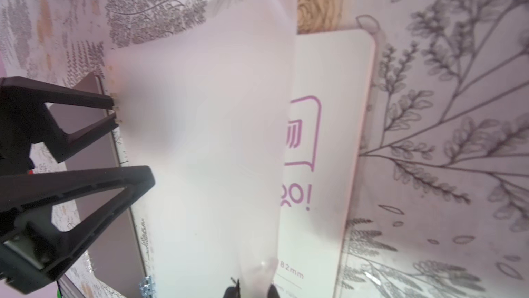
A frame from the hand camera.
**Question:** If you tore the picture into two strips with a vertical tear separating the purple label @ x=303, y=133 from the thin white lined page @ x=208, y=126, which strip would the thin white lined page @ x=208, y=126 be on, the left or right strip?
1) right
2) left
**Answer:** 2

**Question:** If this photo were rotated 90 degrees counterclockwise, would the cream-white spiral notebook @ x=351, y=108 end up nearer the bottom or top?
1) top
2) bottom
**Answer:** 1

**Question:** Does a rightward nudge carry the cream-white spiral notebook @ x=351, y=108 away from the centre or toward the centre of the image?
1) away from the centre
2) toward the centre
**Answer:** 1

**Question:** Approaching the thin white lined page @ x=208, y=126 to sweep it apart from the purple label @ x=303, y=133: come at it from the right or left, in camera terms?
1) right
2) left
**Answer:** 1

